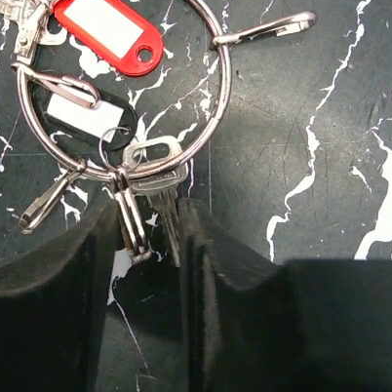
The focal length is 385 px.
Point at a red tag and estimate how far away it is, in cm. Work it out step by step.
Location: (106, 28)
Opposite edges: (93, 51), (128, 6)
Size in pixels = sqrt((128 - 93)^2 + (51 - 6)^2) = 57 px
True size ≈ 2.2 cm
Distance = focal length * true size / size in pixels = 385 * 2.2 / 57 = 14.9 cm
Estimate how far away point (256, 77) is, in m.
0.148
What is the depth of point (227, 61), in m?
0.147
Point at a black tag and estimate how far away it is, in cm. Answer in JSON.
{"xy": [85, 119], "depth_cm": 15.4}
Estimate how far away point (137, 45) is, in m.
0.149
